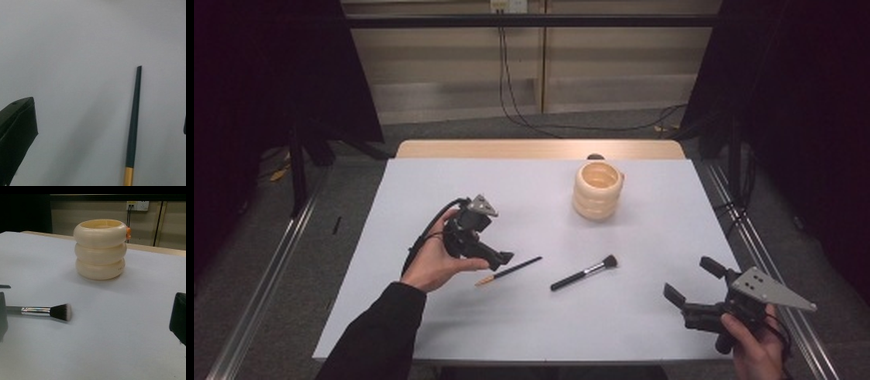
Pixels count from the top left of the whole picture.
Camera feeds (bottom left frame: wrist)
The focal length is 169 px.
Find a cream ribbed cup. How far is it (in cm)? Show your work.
Pixel: (101, 248)
Endpoints: (74, 249), (126, 249)
Size in pixels = 126 - 74 = 52 px
Actual size ≈ 9.8 cm
Depth = focal length · actual size / size in pixels = 169 · 9.8 / 52 = 31.9 cm
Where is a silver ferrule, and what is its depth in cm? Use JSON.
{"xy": [42, 310], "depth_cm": 25.1}
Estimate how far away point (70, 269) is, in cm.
38.1
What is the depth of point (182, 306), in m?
0.08
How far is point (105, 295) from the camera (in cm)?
28.8
